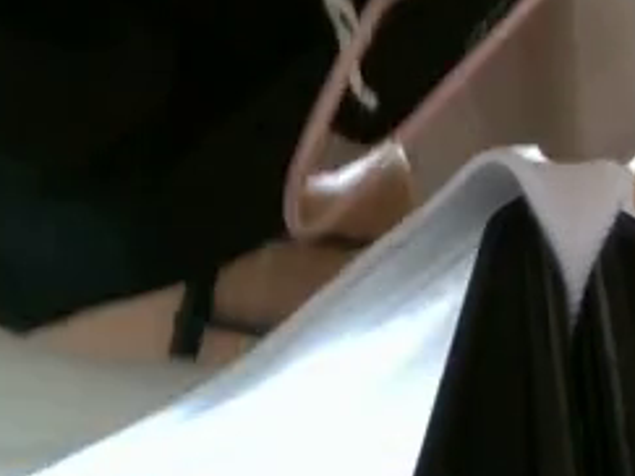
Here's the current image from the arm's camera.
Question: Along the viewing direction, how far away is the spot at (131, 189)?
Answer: The camera is 59.0 cm from the spot at (131, 189).

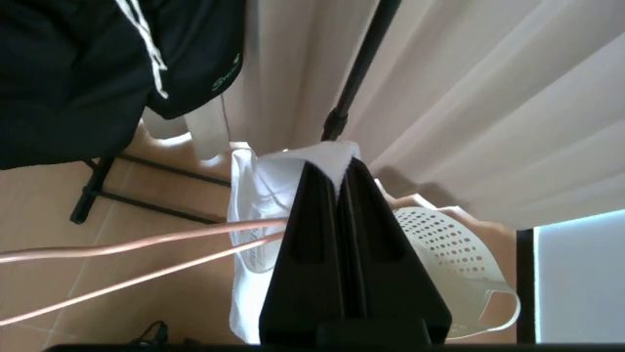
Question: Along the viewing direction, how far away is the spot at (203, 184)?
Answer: The camera is 131.3 cm from the spot at (203, 184).

